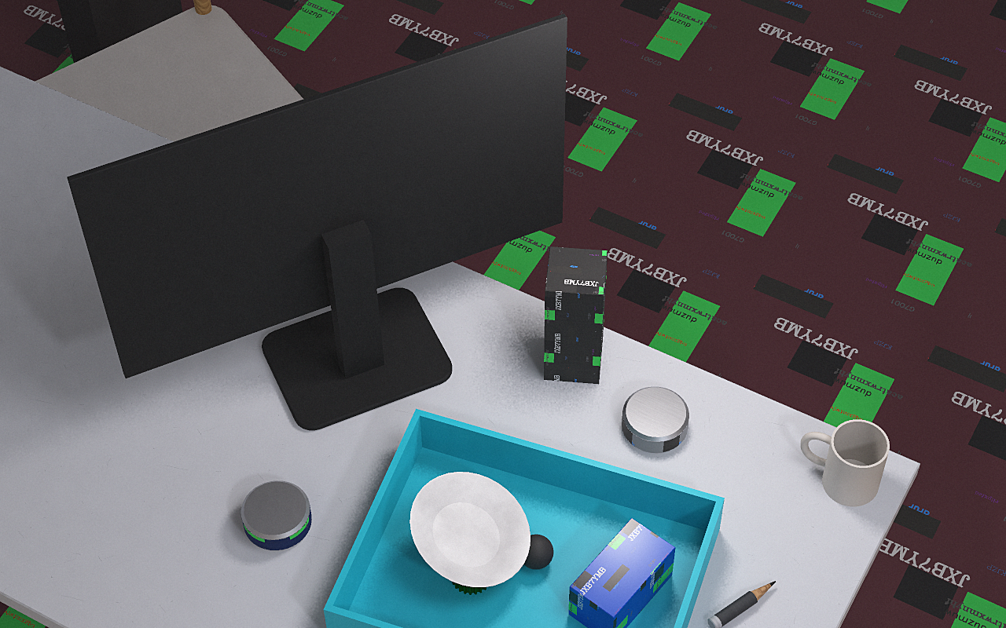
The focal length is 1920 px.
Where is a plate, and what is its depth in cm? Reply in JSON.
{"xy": [470, 529], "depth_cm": 231.8}
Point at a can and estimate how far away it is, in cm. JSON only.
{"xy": [655, 419], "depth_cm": 243.5}
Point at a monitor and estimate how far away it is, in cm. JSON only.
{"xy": [332, 220], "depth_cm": 229.9}
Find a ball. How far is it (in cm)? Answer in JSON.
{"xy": [539, 553], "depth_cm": 231.1}
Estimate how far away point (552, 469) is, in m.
2.38
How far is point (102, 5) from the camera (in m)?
3.56
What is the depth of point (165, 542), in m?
2.37
